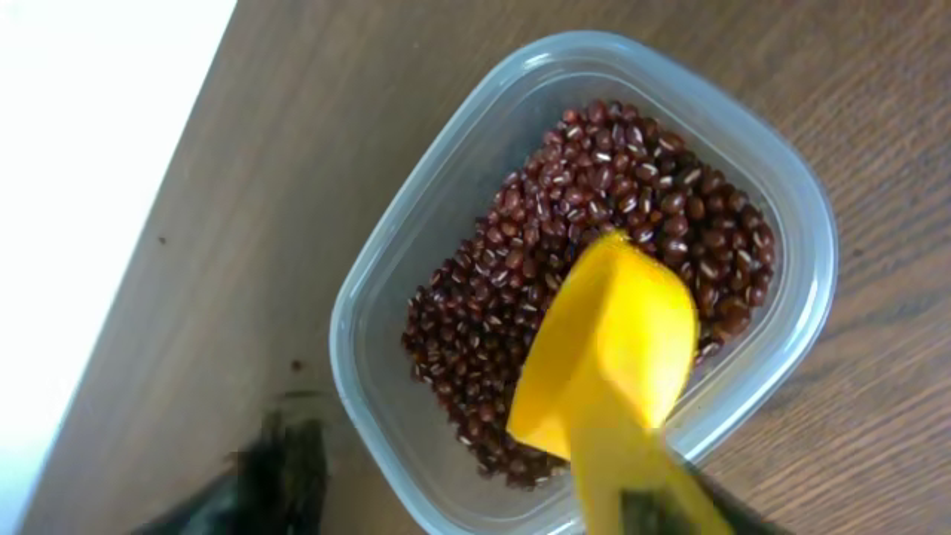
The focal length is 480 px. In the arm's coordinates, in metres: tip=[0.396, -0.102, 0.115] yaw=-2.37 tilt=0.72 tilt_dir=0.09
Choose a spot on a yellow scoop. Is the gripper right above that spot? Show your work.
Yellow scoop: at (609, 361)
Where the gripper would land: (642, 354)
Offset right in the image ≈ 0.016 m, ignoring height (the point only appears left of the landing spot because of the viewpoint)
Offset up in the image ≈ 0.012 m
Image right, in the arm's axes = (cos(yaw), sin(yaw)) = (cos(-2.37), sin(-2.37)) = (-0.717, -0.697)
Image up, in the arm's axes = (-sin(yaw), cos(yaw)) = (0.697, -0.717)
Move = offset right × image right + offset up × image up = 0.016 × (-0.717, -0.697) + 0.012 × (0.697, -0.717) = (-0.003, -0.020) m
Target = tip + move = (0.396, -0.102) + (-0.003, -0.020) = (0.393, -0.122) m
Length of the move = √((-0.003)² + (-0.020)²) = 0.02022 m
Lined up (within 0.02 m)? 0.02022 ≥ 0.02, so no
